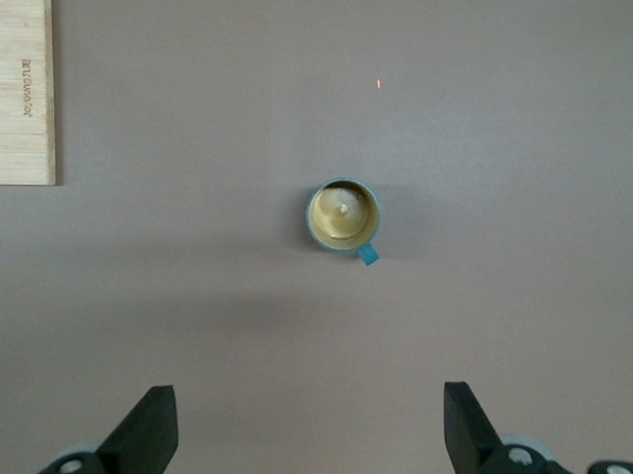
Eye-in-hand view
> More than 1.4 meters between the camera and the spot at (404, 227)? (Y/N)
N
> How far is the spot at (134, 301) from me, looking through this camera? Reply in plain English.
0.610 meters from the camera.
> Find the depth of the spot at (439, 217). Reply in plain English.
0.582 meters, roughly.
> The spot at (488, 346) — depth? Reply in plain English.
About 0.596 meters.
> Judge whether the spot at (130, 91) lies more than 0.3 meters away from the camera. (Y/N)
Y
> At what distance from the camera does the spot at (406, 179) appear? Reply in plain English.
I'd say 0.579 meters.
